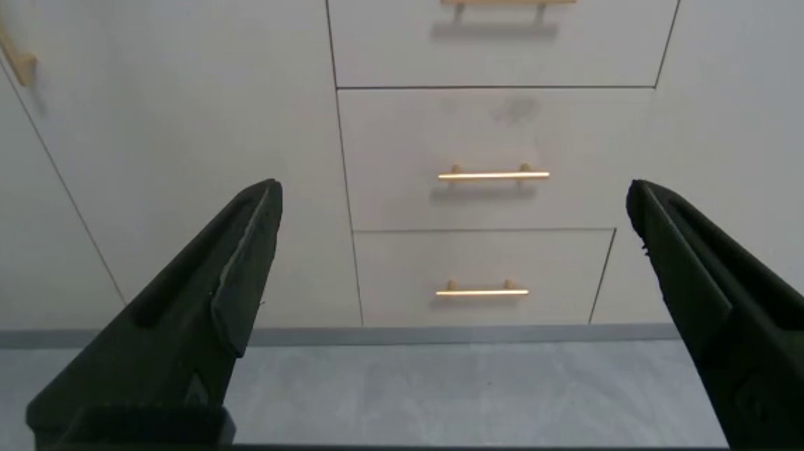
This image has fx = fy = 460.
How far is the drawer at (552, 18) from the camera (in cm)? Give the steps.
Real size ≈ 39.1 cm
Opposite edges: (331, 18), (672, 18)
Size in the image = 672 - 331 = 341 px
Distance = focal length * real size / size in the image = 460 * 39.1 / 341 = 52.7 cm
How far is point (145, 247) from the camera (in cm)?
70.3
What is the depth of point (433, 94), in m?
0.567
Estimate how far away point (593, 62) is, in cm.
55.0
